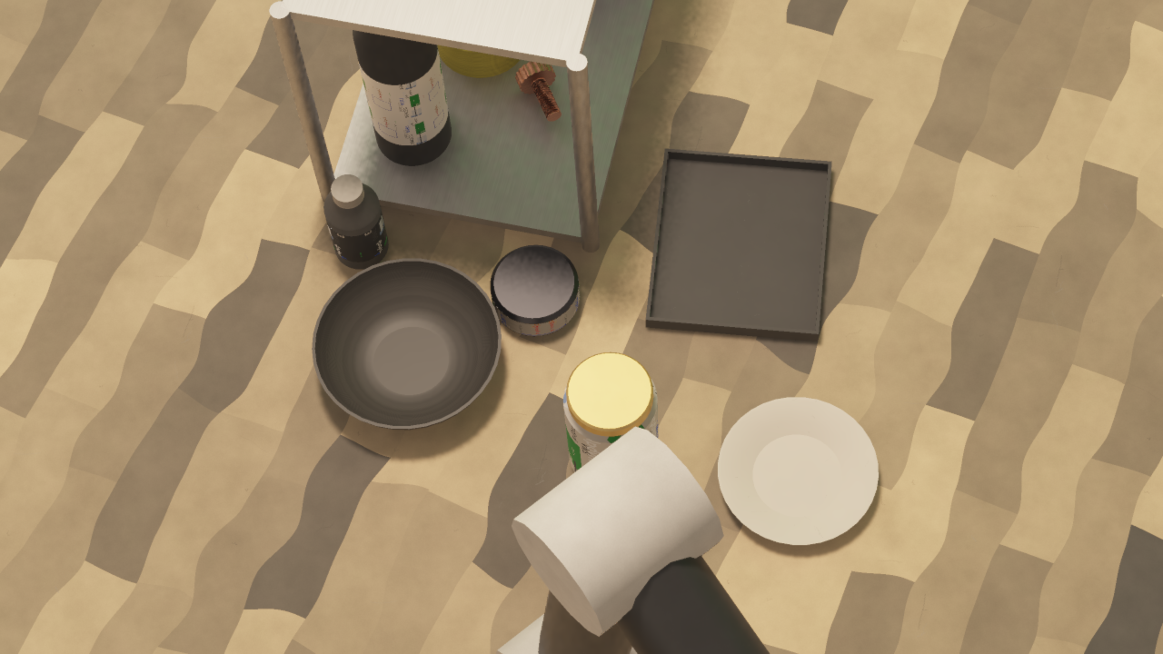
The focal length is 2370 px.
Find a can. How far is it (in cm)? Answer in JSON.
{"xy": [535, 290], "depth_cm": 226.0}
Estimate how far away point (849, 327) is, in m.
2.268
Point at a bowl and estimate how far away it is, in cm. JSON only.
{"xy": [406, 343], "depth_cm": 227.5}
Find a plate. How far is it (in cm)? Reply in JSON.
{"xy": [798, 470], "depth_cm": 220.0}
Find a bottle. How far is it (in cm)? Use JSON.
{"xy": [355, 222], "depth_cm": 224.3}
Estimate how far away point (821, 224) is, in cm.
231.5
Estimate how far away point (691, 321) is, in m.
2.259
